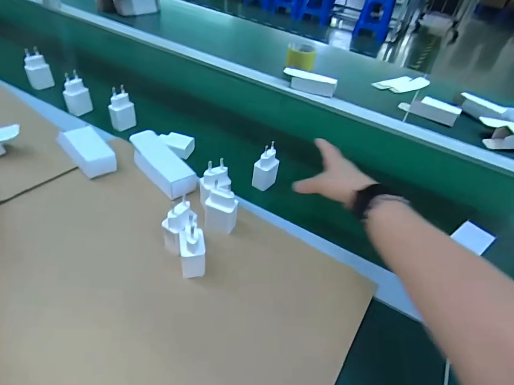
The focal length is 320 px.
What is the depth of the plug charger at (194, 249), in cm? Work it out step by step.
Endpoints: (190, 213), (194, 277)
Actual size ≈ 7.5 cm
Size in the image = √((194 − 190)² + (277 − 213)²) = 64 px
Distance = focal length × actual size ÷ size in the image = 320 × 7.5 ÷ 64 = 37.5 cm
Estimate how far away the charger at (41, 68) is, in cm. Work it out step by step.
Endpoints: (27, 48), (41, 90)
Actual size ≈ 9.4 cm
Size in the image = √((41 − 27)² + (90 − 48)²) = 44 px
Distance = focal length × actual size ÷ size in the image = 320 × 9.4 ÷ 44 = 68.4 cm
